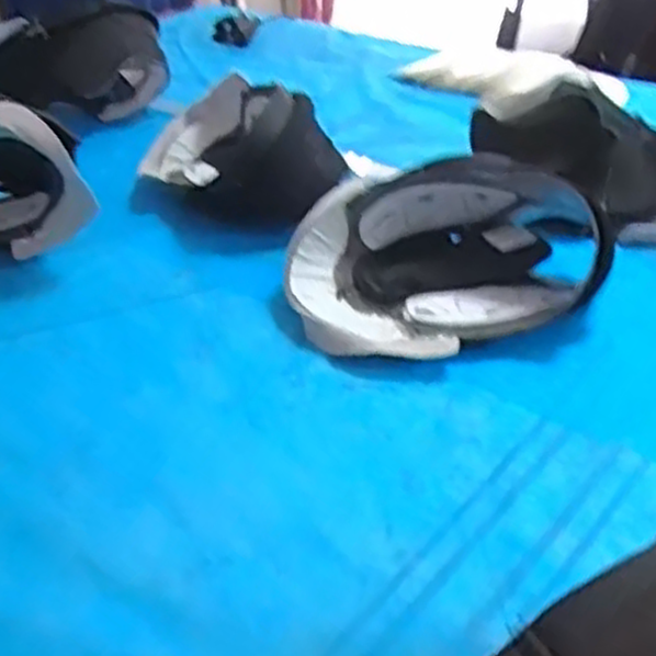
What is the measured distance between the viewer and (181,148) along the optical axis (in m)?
1.05

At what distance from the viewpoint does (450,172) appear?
770 mm

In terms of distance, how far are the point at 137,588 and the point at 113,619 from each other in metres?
0.02

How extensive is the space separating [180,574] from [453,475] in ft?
0.65

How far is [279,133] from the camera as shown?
0.87 meters

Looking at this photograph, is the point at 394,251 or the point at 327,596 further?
the point at 394,251

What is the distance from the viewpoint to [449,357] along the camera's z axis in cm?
68.3

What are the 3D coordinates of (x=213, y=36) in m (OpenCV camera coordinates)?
(-0.200, -0.504, 1.503)

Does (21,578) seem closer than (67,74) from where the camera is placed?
Yes

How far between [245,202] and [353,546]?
46.0 centimetres

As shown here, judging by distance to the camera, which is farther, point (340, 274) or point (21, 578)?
point (340, 274)

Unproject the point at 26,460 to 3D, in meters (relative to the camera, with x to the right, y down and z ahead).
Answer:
(-0.219, 0.096, 0.609)

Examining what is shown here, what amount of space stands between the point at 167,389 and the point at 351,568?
0.23 m

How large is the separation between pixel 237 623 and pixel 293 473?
12.7cm

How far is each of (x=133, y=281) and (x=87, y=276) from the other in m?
0.05

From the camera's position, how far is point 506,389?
2.182ft

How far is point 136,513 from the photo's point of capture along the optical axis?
0.57 meters

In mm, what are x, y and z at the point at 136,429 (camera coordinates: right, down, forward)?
(-146, 78, 643)

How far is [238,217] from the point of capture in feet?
2.94

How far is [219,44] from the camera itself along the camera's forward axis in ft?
4.92

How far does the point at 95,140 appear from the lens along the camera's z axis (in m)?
1.11

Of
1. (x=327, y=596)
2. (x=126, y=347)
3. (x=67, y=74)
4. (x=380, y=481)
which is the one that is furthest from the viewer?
(x=67, y=74)

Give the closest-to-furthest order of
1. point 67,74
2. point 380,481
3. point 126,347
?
point 380,481 → point 126,347 → point 67,74
